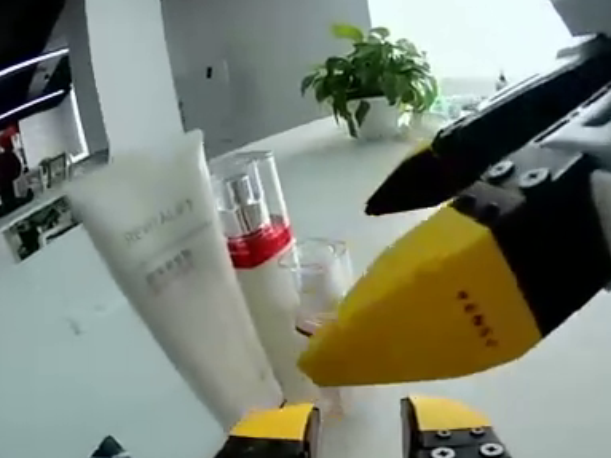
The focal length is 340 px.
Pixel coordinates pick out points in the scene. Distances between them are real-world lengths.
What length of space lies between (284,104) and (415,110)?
220.8cm

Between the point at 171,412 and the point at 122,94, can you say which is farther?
the point at 122,94

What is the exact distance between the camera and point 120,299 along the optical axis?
1.290 ft

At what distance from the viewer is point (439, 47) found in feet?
6.574

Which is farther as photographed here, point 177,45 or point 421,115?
point 177,45

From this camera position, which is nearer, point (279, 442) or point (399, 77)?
point (279, 442)

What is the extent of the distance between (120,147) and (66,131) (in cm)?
135.8

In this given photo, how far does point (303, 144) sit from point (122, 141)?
209.2cm

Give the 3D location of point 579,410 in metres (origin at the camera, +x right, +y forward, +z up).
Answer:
(0.174, 0.139, -0.118)

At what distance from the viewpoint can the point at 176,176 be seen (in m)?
0.125

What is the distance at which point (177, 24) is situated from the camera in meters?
3.263

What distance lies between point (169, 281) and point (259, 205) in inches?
2.47

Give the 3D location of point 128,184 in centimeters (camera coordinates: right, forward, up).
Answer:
(-6.5, 11.1, 1.7)

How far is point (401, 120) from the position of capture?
0.932 m

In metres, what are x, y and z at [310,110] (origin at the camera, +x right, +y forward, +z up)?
(0.025, 2.811, 1.027)

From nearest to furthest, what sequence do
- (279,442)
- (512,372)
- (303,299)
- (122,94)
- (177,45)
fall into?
(279,442)
(303,299)
(512,372)
(122,94)
(177,45)

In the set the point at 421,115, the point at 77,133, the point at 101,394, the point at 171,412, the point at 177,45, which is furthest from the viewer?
the point at 177,45

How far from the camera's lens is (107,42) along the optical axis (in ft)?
6.949

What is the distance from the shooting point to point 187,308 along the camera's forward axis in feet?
0.421

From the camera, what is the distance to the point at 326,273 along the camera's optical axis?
0.512ft

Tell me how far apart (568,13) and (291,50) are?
2.981 metres

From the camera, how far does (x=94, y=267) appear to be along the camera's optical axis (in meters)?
0.509

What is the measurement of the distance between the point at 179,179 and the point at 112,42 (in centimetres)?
300.6
